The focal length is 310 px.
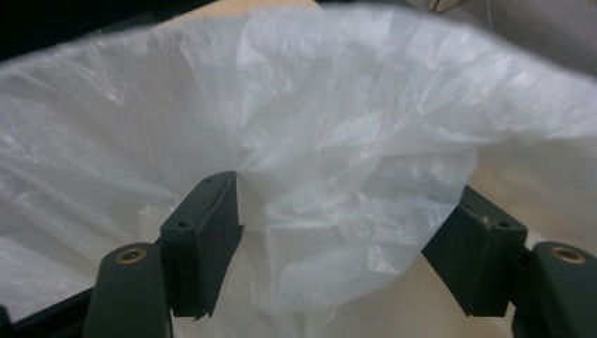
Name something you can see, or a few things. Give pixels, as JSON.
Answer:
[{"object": "film", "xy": [331, 176]}]

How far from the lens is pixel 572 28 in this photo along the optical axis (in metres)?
1.52

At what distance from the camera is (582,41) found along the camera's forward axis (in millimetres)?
1483

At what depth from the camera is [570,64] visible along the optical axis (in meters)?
1.40
